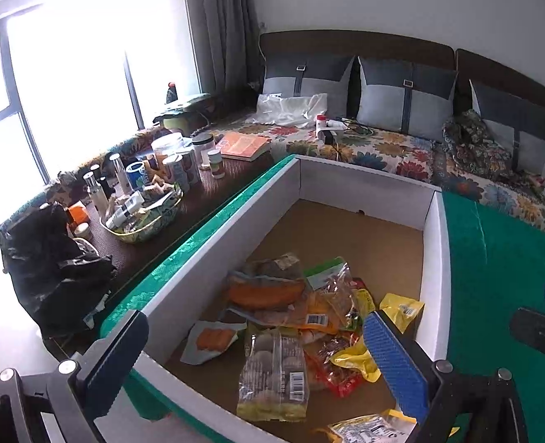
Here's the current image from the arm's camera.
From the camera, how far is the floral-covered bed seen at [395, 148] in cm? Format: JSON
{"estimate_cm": 100.8}
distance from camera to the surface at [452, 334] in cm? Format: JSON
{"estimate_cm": 28.4}
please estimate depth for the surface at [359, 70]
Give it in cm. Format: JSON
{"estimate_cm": 123.6}
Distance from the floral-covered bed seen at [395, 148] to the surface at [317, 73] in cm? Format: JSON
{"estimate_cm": 66.3}
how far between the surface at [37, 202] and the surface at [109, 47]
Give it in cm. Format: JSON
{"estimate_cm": 241.9}
